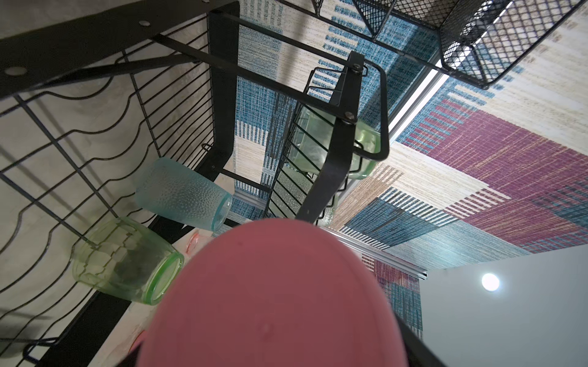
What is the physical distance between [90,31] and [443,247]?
981 mm

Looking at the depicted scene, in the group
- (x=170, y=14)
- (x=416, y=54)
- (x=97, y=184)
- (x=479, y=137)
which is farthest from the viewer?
(x=479, y=137)

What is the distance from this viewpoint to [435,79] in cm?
32.5

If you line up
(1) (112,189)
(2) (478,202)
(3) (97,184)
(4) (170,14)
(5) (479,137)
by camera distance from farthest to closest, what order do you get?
(2) (478,202), (5) (479,137), (1) (112,189), (3) (97,184), (4) (170,14)

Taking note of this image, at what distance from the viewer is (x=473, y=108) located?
385mm

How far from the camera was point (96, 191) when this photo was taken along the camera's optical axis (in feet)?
0.741

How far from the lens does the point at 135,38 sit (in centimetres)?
15.7

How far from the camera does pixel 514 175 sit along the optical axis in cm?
44.3

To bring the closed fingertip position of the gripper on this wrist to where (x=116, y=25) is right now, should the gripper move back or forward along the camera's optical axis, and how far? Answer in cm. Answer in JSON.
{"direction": "forward", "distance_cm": 6.7}

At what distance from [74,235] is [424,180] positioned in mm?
689

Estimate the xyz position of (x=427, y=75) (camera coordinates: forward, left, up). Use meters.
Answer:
(0.326, -0.231, 0.151)

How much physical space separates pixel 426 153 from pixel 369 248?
0.570 meters

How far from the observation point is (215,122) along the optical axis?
43.8 cm

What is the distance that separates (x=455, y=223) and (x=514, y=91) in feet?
1.313

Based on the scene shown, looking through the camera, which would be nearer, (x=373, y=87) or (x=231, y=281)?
(x=231, y=281)

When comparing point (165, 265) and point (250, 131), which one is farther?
point (250, 131)

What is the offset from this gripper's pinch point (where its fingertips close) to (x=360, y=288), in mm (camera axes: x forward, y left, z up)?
(-36, -23, 22)

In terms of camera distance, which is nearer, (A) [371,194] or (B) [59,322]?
(B) [59,322]

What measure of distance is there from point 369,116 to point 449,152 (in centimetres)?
19.3

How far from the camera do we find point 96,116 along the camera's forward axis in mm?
198

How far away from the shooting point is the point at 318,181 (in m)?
0.151

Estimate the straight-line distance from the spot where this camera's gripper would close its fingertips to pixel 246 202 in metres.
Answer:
0.904

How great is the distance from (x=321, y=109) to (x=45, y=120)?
0.713 feet

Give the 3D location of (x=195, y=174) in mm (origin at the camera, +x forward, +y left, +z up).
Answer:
(309, 130, 5)

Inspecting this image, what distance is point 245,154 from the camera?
0.758 meters

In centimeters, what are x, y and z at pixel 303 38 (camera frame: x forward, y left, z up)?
(40.7, -4.3, 25.8)

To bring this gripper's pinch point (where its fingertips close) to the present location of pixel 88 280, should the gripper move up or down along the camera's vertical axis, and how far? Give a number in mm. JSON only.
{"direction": "down", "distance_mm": 59}
